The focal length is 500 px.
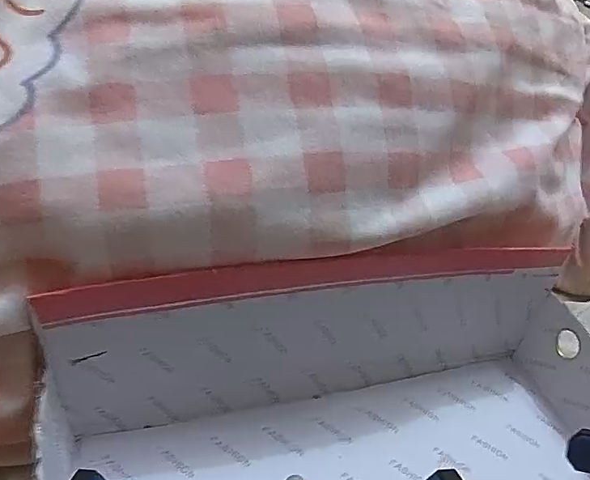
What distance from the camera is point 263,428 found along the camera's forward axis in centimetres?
23.3

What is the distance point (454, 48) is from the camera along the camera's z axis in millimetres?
217

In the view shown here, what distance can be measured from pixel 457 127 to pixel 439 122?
0.012 meters

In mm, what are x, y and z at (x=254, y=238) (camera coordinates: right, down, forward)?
(-15, -1, 183)

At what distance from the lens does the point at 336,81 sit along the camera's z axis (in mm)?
195

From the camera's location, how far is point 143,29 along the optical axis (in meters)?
0.177

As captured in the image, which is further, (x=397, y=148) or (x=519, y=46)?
(x=519, y=46)

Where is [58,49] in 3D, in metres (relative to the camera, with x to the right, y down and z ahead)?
(-0.089, -0.079, 0.170)

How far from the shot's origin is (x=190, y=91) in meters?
0.179

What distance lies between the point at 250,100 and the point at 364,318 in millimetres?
114

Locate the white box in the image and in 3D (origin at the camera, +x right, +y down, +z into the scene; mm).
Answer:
(334, 333), at (19, 44, 232)

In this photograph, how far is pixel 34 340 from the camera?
0.172m

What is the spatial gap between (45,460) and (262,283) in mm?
109

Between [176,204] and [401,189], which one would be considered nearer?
[176,204]

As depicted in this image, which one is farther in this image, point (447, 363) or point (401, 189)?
point (447, 363)

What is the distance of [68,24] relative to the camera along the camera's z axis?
0.571ft

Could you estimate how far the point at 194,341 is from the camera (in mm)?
203

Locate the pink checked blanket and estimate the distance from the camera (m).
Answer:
(171, 108), 0.176 m
